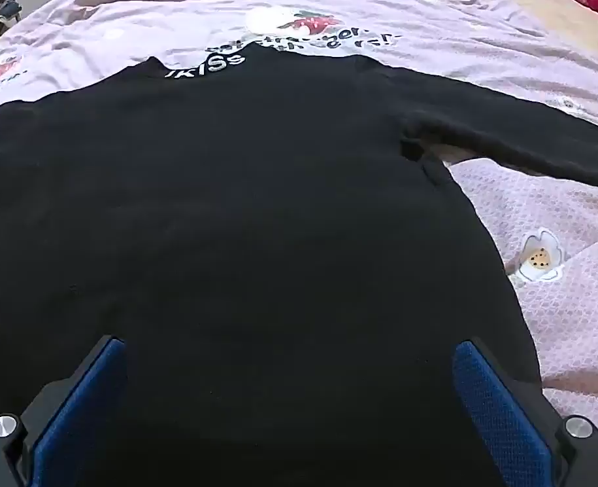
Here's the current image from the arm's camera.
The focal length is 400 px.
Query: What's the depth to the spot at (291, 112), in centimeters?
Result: Looks like 32.4 cm.
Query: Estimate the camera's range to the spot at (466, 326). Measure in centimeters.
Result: About 17.0 cm from the camera.
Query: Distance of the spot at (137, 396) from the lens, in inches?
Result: Looks like 6.5 in.
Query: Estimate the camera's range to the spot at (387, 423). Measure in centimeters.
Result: The spot at (387, 423) sits about 15.0 cm away.
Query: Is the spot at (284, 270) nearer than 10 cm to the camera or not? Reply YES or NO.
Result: NO
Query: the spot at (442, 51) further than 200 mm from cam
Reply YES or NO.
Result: YES
